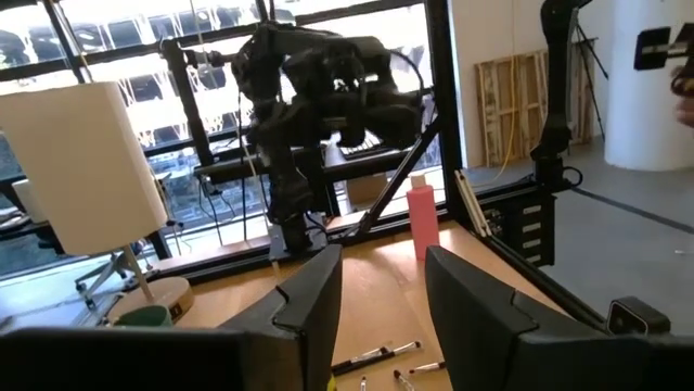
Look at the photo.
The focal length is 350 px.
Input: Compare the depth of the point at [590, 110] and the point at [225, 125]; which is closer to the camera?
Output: The point at [225, 125]
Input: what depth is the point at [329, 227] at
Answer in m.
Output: About 0.83 meters
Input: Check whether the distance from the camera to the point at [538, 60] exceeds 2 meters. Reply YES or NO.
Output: YES
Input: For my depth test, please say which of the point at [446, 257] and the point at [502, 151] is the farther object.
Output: The point at [502, 151]
